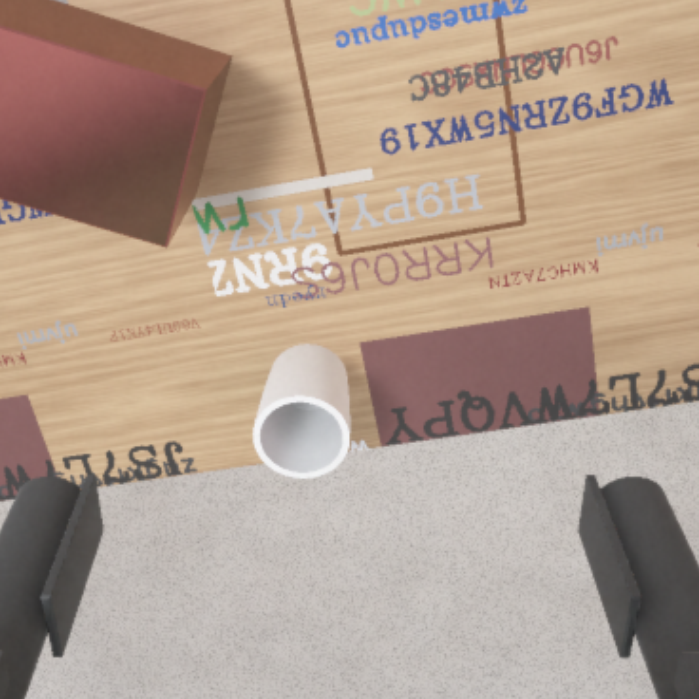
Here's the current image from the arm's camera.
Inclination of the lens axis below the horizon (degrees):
62
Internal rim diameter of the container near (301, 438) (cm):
3.4
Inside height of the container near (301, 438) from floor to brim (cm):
4.5
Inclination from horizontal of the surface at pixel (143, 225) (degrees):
0
